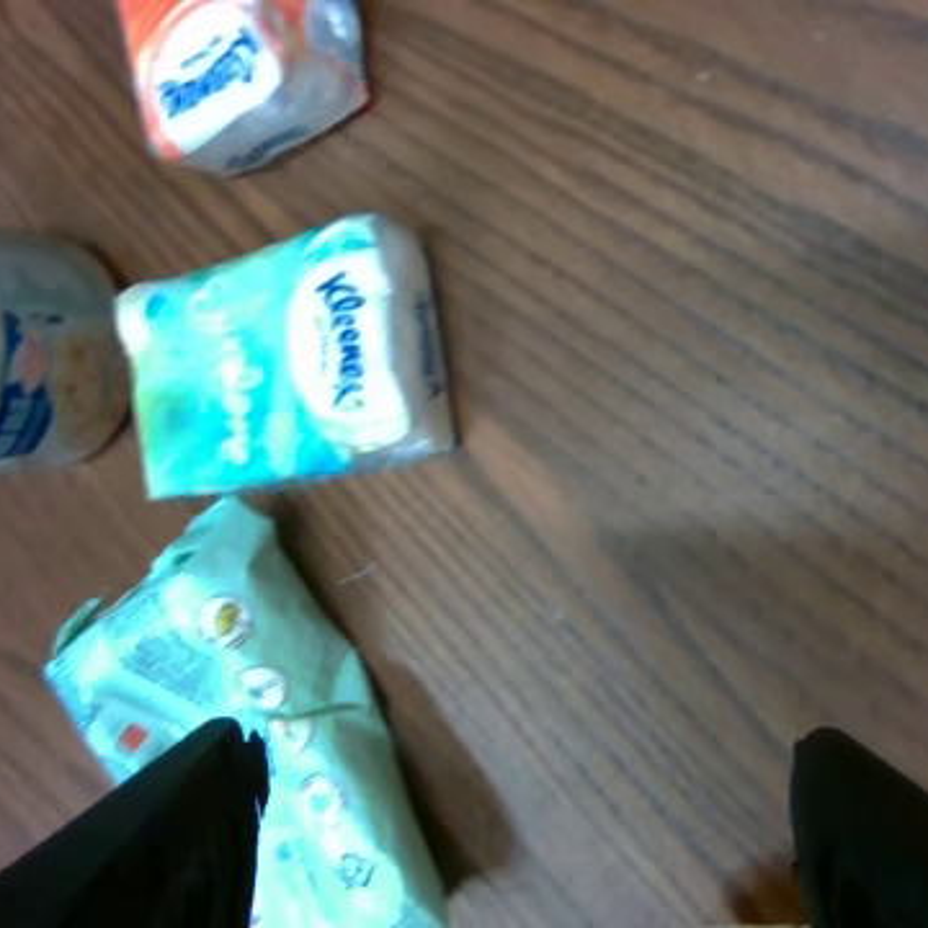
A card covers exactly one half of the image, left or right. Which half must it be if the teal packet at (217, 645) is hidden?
left
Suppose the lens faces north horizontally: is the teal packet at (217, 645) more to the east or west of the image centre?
west
